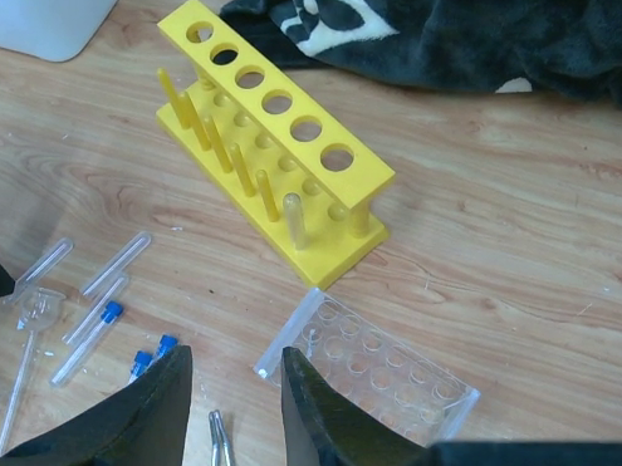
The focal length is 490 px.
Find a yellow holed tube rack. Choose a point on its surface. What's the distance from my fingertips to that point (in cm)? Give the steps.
Where the fingertips would meet: at (235, 358), depth ≈ 14.9 cm
Yellow holed tube rack: at (312, 160), depth ≈ 32.2 cm
Forward = object depth − fingertip depth = 32.2 − 14.9 = 17.3 cm
Right of the fingertips ≈ 4.3 cm
Down from the fingertips ≈ -10.8 cm
Distance = √(forward² + right² + down²) = √(17.3² + 4.3² + (-10.8)²) = 20.8 cm
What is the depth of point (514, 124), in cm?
40.6
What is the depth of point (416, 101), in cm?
42.9
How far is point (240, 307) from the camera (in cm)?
39.7
